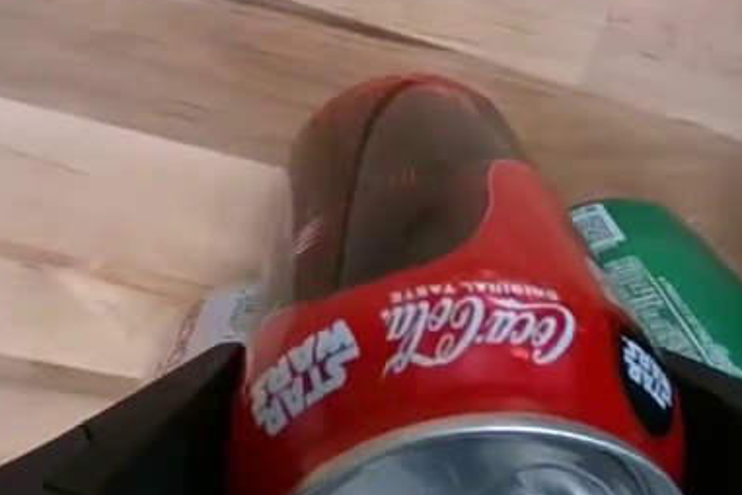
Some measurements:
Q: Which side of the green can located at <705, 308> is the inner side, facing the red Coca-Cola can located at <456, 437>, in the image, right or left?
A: Left.
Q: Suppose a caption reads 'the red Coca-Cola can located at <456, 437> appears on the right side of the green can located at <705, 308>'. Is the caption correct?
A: No.
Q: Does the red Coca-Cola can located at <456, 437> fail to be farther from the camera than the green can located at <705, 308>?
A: Yes.
